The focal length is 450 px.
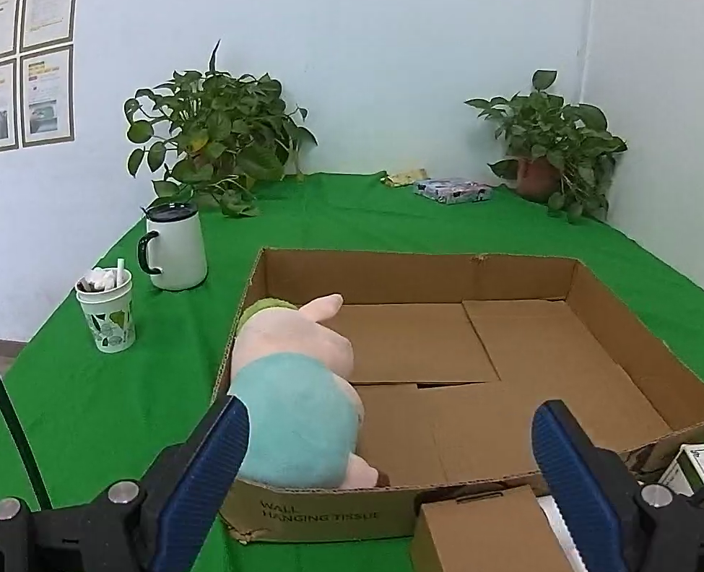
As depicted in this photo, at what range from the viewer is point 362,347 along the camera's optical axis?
20.49 inches

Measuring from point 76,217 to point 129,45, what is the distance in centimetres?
61.3

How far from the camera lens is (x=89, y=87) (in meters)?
1.157

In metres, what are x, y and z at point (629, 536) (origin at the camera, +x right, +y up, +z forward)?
(0.049, -0.046, 0.059)

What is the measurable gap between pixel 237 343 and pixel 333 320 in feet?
0.732

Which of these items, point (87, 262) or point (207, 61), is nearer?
point (207, 61)

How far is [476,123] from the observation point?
131.9 centimetres

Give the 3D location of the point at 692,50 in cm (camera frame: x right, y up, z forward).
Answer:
(80.2, 56.9, 71.4)

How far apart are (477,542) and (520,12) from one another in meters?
1.449

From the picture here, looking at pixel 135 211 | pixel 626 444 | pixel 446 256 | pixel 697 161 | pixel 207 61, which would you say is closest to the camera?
pixel 626 444

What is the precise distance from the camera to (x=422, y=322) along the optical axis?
0.576m

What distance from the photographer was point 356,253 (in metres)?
0.578

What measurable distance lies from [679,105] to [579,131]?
1.048 feet

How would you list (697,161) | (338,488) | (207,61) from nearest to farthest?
(338,488)
(697,161)
(207,61)

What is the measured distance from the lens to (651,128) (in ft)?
3.037

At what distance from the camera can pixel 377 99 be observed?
126.7cm

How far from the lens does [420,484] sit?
13.59 inches

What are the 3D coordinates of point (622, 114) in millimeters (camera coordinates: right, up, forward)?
(773, 500, 1039)

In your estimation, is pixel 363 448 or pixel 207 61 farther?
pixel 207 61

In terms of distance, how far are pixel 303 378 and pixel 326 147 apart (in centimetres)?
113.6

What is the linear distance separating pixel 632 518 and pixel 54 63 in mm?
1681

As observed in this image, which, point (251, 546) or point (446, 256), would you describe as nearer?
point (251, 546)

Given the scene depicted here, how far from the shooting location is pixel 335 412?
11.42 inches
